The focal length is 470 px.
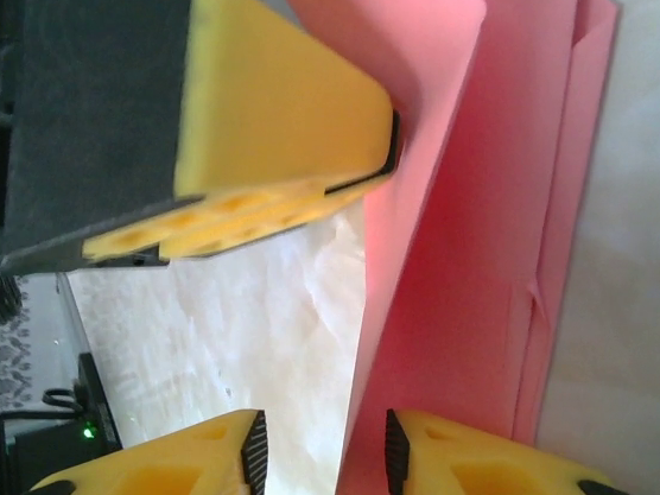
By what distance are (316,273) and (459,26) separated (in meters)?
0.07

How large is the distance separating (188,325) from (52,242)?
157 millimetres

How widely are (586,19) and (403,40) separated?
0.04 meters

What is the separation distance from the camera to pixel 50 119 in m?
0.07

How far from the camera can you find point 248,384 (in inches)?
6.93

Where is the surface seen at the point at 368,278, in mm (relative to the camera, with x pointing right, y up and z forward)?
(10, -8, 116)

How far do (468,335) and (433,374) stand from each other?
0.01 m

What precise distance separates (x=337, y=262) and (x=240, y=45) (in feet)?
0.23

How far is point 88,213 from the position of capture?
0.07 meters

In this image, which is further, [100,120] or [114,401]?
[114,401]

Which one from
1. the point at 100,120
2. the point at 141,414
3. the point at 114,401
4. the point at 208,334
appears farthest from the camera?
the point at 114,401

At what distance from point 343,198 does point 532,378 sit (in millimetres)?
52

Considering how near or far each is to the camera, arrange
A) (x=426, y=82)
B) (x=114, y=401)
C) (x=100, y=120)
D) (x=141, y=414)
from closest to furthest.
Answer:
(x=100, y=120) → (x=426, y=82) → (x=141, y=414) → (x=114, y=401)

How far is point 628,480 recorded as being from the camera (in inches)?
2.83

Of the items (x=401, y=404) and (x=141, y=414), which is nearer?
(x=401, y=404)

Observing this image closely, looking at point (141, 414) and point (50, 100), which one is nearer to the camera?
point (50, 100)

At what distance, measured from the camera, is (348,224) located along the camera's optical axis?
124 millimetres

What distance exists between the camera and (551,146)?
7.9cm

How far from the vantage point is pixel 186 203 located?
0.07 meters

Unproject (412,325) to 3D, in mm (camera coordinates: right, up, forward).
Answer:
(19, -18, 106)

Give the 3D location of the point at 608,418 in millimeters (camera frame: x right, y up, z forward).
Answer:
(44, -27, 74)

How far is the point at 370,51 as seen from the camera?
11.1cm

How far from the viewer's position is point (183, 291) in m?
0.23
